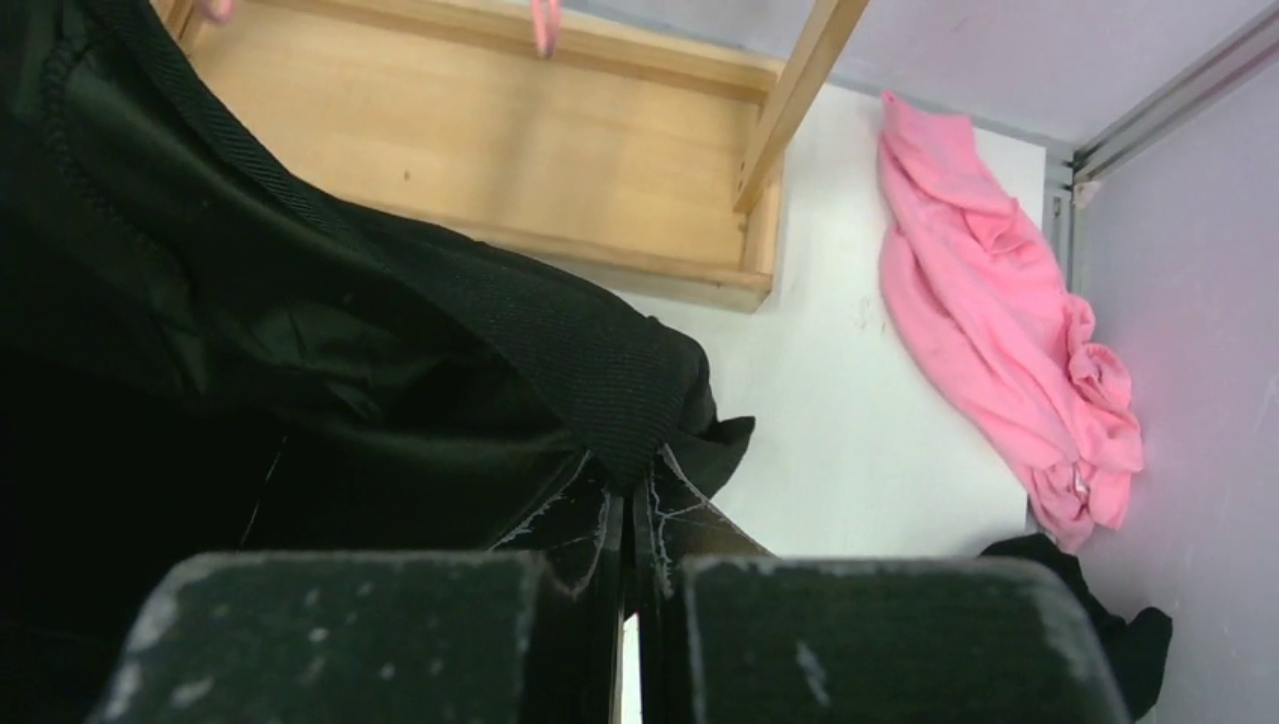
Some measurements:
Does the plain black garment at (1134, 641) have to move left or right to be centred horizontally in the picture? left
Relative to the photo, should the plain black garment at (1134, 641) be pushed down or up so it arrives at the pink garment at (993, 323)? up
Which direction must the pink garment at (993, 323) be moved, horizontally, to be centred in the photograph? left
